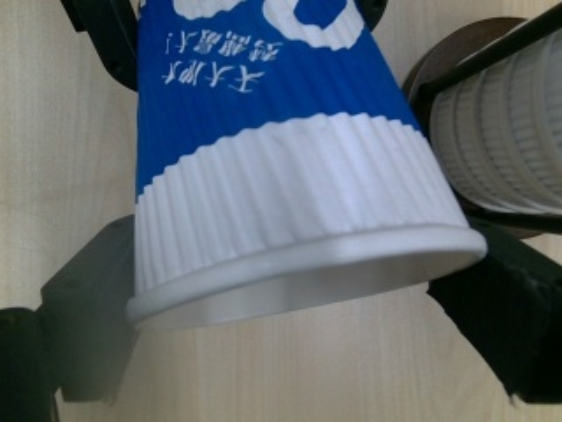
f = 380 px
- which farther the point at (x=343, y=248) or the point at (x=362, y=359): point at (x=362, y=359)
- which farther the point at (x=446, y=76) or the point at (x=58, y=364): point at (x=446, y=76)
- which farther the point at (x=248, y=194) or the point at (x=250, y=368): point at (x=250, y=368)
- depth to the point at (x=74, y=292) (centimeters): 6
